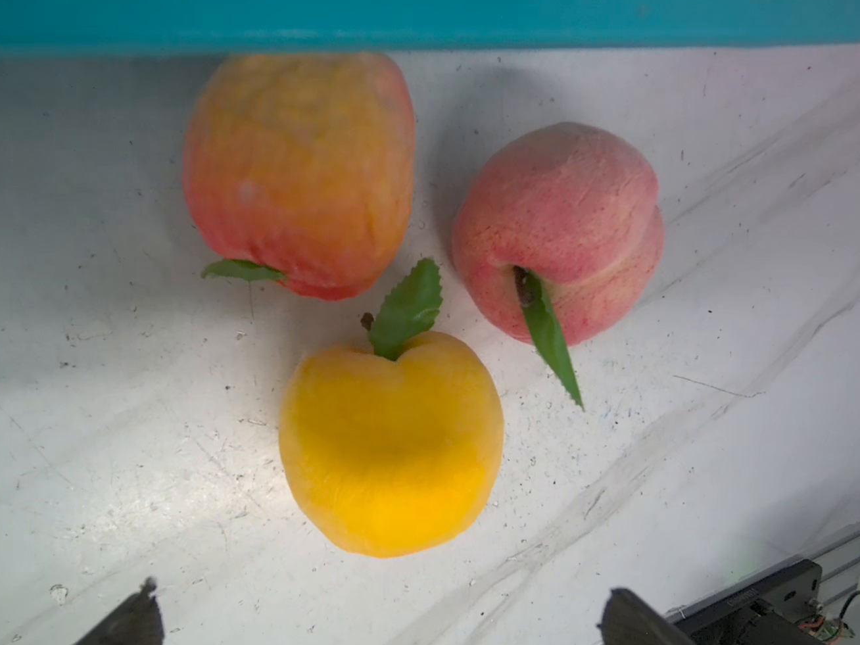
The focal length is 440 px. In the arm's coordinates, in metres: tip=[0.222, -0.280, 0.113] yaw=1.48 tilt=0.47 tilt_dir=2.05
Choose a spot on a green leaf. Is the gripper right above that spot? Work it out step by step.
Green leaf: at (413, 302)
Where the gripper would land: (323, 528)
Gap right in the picture ~ 0.038 m
Gap up in the picture ~ 0.055 m
Picture right, in the arm's axes = (cos(yaw), sin(yaw)) = (cos(1.48), sin(1.48)) = (0.091, 0.996)
Picture up, in the arm's axes = (-sin(yaw), cos(yaw)) = (-0.996, 0.091)
Move = gap right * picture right + gap up * picture up = 0.038 * (0.091, 0.996) + 0.055 * (-0.996, 0.091) = (-0.051, 0.043) m
New position = tip + move = (0.222, -0.280) + (-0.051, 0.043) = (0.171, -0.237) m
Distance to move = sqrt((-0.051)**2 + 0.043**2) = 0.067 m
Lined up (within 0.02 m)? 0.067 >= 0.02, so no
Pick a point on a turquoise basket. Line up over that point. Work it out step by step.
Turquoise basket: at (636, 6)
Where the gripper would land: (323, 528)
Gap right in the picture ~ 0.047 m
Gap up in the picture ~ 0.110 m
Picture right, in the arm's axes = (cos(yaw), sin(yaw)) = (cos(1.48), sin(1.48)) = (0.091, 0.996)
Picture up, in the arm's axes = (-sin(yaw), cos(yaw)) = (-0.996, 0.091)
Move = gap right * picture right + gap up * picture up = 0.047 * (0.091, 0.996) + 0.110 * (-0.996, 0.091) = (-0.105, 0.057) m
New position = tip + move = (0.222, -0.280) + (-0.105, 0.057) = (0.117, -0.223) m
Distance to move = sqrt((-0.105)**2 + 0.057**2) = 0.119 m
Lined up before moving (within 0.02 m)? 0.119 >= 0.02, so no
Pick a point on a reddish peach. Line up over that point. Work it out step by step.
Reddish peach: at (557, 212)
Where the gripper would land: (323, 528)
Gap right in the picture ~ 0.077 m
Gap up in the picture ~ 0.080 m
Picture right, in the arm's axes = (cos(yaw), sin(yaw)) = (cos(1.48), sin(1.48)) = (0.091, 0.996)
Picture up, in the arm's axes = (-sin(yaw), cos(yaw)) = (-0.996, 0.091)
Move = gap right * picture right + gap up * picture up = 0.077 * (0.091, 0.996) + 0.080 * (-0.996, 0.091) = (-0.073, 0.084) m
New position = tip + move = (0.222, -0.280) + (-0.073, 0.084) = (0.149, -0.196) m
Distance to move = sqrt((-0.073)**2 + 0.084**2) = 0.111 m
Lined up before moving (within 0.02 m)? 0.111 >= 0.02, so no
